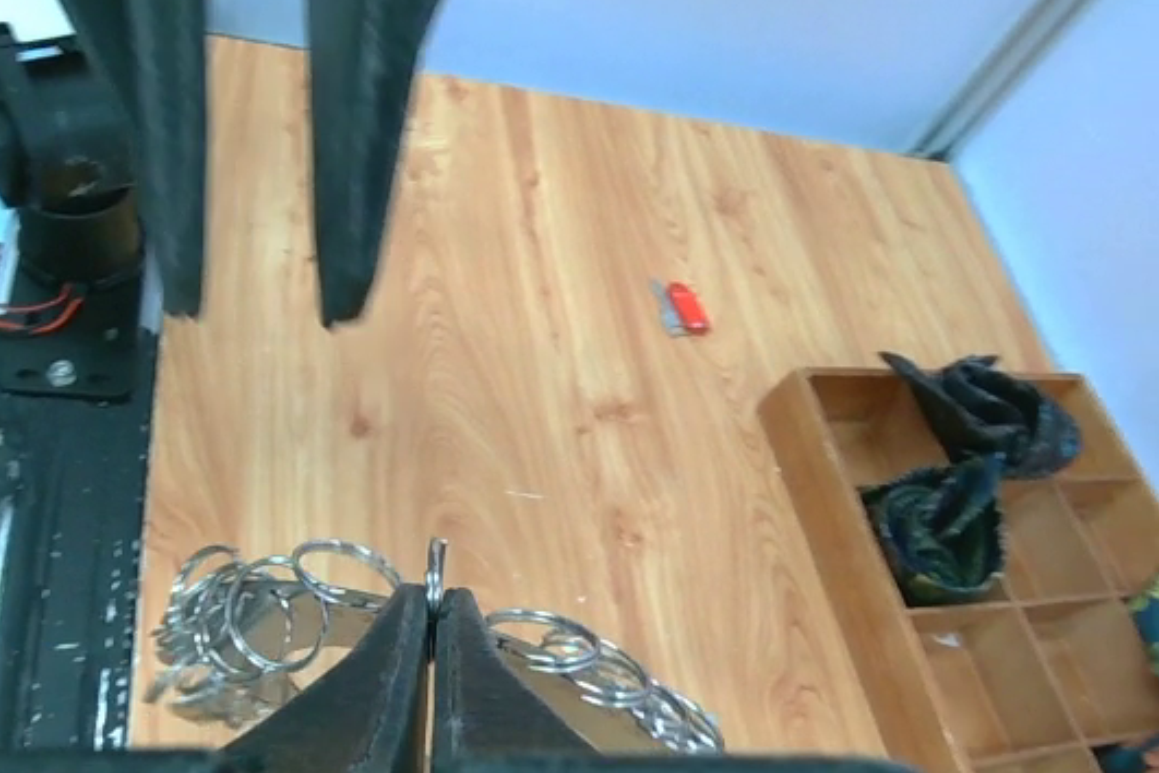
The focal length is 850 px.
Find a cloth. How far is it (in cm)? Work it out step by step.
Pixel: (981, 409)
Edge pixels: (905, 358), (1058, 470)
Size in pixels = sqrt((1058 - 905)^2 + (470 - 358)^2) = 190 px
Actual size: about 12.2 cm
Depth = focal length * actual size / size in pixels = 850 * 12.2 / 190 = 54.6 cm
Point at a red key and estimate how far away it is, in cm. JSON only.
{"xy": [684, 300], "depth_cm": 62.4}
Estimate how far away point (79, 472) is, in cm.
44.1
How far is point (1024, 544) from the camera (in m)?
0.583
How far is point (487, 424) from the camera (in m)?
0.526
